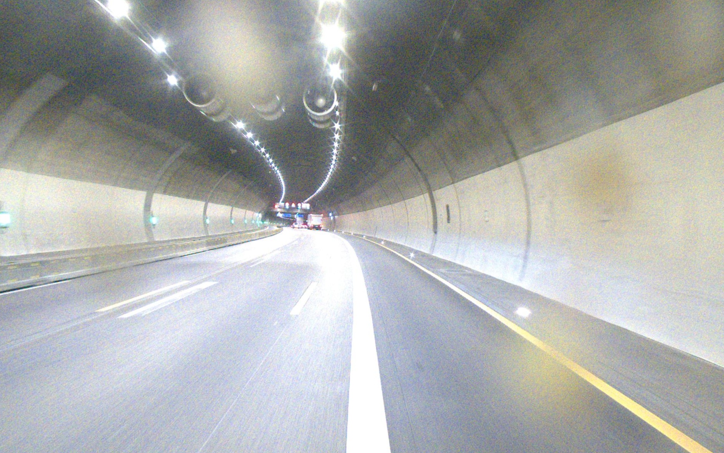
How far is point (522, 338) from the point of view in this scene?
892cm

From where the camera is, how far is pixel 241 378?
668 centimetres

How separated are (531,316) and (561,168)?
4028 millimetres

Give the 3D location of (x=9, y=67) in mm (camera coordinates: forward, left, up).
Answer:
(20307, 10553, 4546)

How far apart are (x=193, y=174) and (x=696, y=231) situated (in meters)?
45.8

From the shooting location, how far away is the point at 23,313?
11.2 meters

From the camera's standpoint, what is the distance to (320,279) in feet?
58.6

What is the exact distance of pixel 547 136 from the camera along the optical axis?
13740mm

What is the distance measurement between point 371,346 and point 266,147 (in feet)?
174

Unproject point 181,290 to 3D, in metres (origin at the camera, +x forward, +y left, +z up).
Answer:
(15.00, 3.99, -1.36)

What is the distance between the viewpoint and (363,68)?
81.0 ft

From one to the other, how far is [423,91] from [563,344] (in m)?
14.1

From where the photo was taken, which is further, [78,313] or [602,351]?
[78,313]

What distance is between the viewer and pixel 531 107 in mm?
13788

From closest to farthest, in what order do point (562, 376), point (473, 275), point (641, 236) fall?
point (562, 376)
point (641, 236)
point (473, 275)

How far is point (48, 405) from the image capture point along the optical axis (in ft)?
18.8

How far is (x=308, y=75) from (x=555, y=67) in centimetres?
1982

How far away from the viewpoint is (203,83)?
30056 mm

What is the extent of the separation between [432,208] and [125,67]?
1613 centimetres

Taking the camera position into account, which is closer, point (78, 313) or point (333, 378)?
point (333, 378)

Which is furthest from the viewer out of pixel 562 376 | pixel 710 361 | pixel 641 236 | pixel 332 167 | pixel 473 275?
pixel 332 167

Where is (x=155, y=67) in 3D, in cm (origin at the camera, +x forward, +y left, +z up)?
(2698, 826, 606)

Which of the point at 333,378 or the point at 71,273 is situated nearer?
the point at 333,378
